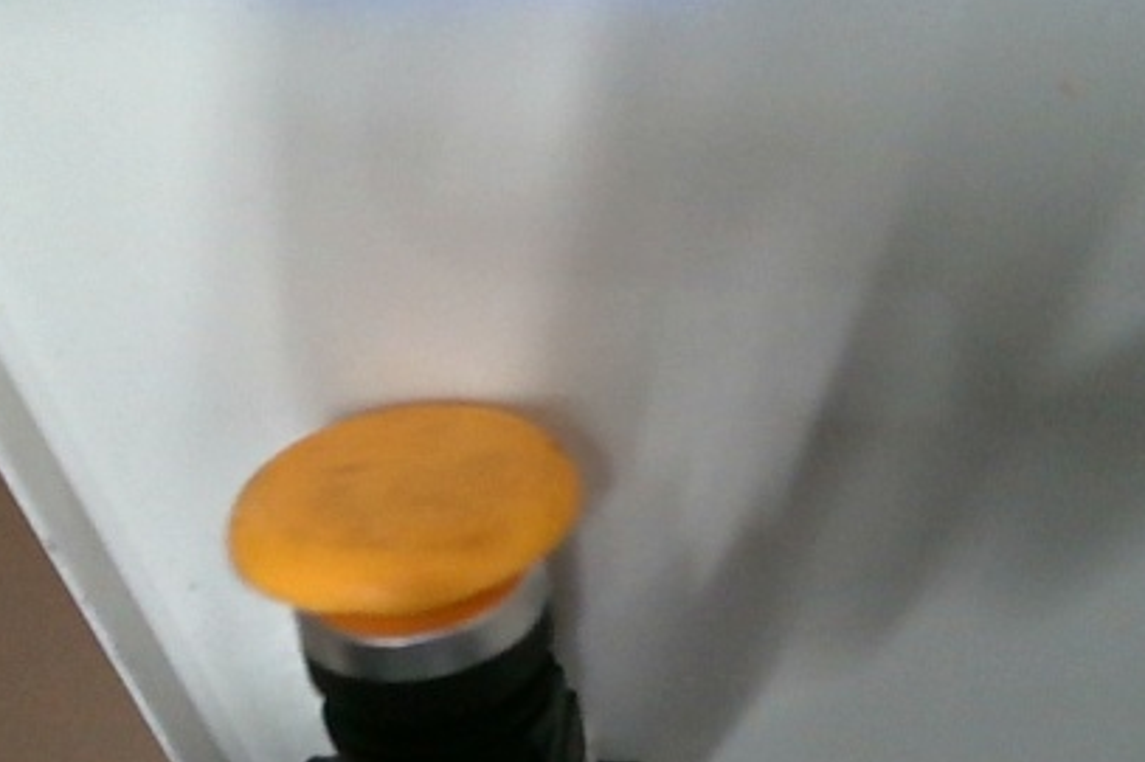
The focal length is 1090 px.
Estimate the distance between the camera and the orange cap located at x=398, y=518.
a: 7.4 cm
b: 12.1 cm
b: 12.1 cm
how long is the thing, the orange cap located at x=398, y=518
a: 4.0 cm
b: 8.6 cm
a: 4.0 cm
